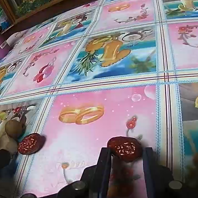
Checking: how far is the held date seen at <124, 148> from my camera right now? Tell me briefly. Answer: Somewhere near 121 mm.
Tell me the distance from the viewpoint to the spot at <150, 180>. Tell me briefly. Answer: Looks like 78 mm.
hey which is further back, the spot at <15, 17> or the spot at <110, 134>
Tell me briefly. Answer: The spot at <15, 17>.
Tell me how much more distant the spot at <145, 65> is than the spot at <128, 140>. Tell me briefly. Answer: Estimated 70 mm.
Does the spot at <173, 114> or the spot at <66, 6> sit farther from the camera? Answer in a sentence. Answer: I think the spot at <66, 6>.
how far the held date seen at <124, 148> from the spot at <128, 140>
Answer in a sentence. Answer: I'd say 8 mm.
